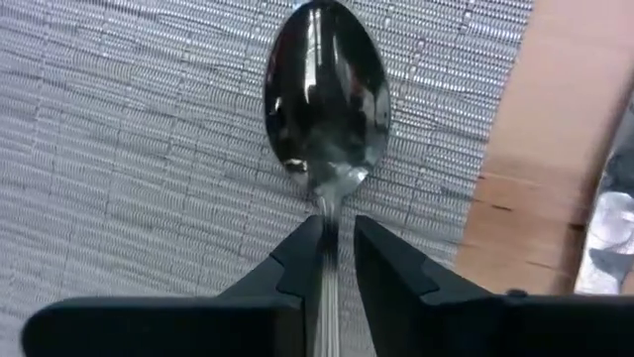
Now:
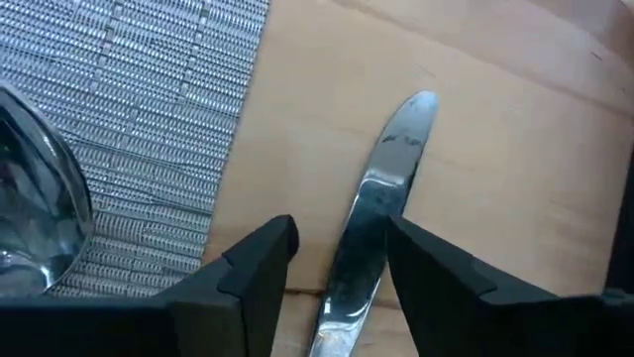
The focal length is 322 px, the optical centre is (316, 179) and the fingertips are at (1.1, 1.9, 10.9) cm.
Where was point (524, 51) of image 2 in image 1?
out of view
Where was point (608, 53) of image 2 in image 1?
out of view
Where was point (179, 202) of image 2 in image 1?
[459, 128]
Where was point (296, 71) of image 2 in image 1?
out of view
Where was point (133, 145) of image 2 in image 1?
[419, 75]
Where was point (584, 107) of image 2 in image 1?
out of view
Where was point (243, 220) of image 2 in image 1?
[516, 150]
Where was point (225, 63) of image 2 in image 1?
out of view
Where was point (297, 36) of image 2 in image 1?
out of view
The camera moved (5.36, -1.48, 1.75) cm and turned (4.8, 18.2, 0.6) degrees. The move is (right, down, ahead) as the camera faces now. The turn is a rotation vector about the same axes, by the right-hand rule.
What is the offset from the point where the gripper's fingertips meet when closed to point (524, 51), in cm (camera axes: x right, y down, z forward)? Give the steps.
Match in image 1: out of view, so can't triangulate
Estimated depth ≈ 12.5 cm
Right of the camera ≈ 8.2 cm
Down from the camera ≈ -5.1 cm
From the fingertips = (right, down, depth) - fingertips = (8.2, -5.1, 12.5) - (1.1, 1.9, 10.9) = (7.1, -7.0, 1.6) cm
Between the fingers? no
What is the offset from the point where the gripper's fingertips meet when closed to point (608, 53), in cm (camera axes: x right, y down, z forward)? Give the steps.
Match in image 1: out of view, so can't triangulate
Estimated depth ≈ 13.4 cm
Right of the camera ≈ 12.3 cm
Down from the camera ≈ -5.3 cm
From the fingertips = (right, down, depth) - fingertips = (12.3, -5.3, 13.4) - (1.1, 1.9, 10.9) = (11.2, -7.2, 2.5) cm
Between the fingers? no
